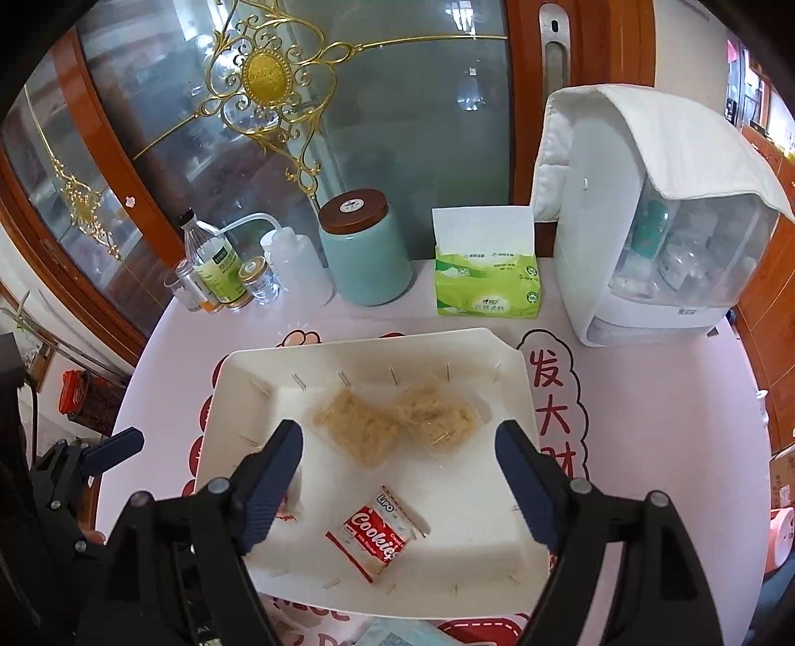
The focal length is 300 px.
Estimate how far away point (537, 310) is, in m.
0.34
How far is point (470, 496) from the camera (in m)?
0.26
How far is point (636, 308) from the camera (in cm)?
22.8
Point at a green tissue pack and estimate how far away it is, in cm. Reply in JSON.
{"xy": [487, 265], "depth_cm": 33.4}
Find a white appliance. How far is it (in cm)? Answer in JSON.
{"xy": [647, 268], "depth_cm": 23.9}
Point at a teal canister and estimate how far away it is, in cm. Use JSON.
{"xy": [360, 234], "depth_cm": 32.3}
